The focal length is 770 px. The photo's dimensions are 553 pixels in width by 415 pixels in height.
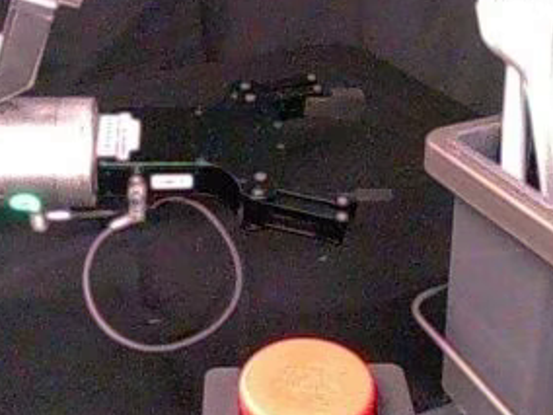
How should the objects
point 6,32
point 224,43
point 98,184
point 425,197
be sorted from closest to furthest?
point 6,32
point 98,184
point 425,197
point 224,43

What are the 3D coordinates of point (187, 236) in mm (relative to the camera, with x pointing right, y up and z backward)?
(-61, -19, -531)

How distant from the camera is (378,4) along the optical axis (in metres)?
0.873

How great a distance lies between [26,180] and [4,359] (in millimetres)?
115

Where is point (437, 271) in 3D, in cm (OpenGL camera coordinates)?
(10.1, -3.9, -49.5)

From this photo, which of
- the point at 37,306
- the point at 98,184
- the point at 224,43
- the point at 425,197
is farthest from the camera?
the point at 224,43

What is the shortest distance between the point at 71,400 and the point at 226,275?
129mm

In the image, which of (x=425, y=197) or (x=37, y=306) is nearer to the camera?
(x=37, y=306)

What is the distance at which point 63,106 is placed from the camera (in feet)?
1.236

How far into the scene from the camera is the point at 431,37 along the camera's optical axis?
908 millimetres

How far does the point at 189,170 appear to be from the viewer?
38.7 cm

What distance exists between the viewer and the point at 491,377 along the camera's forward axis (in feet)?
1.013

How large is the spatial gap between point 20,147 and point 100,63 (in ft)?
1.492

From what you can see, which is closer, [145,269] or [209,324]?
[209,324]

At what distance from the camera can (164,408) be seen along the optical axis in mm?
397

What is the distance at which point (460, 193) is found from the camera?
0.281 m

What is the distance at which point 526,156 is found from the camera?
0.939 feet

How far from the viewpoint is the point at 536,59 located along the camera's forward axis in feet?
0.827

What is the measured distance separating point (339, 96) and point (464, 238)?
159 millimetres

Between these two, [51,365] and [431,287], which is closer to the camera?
[51,365]

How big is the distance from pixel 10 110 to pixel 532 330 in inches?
10.02

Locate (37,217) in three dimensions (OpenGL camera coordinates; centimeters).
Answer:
(-12.7, -0.5, -40.7)

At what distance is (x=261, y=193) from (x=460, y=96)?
25.25 inches
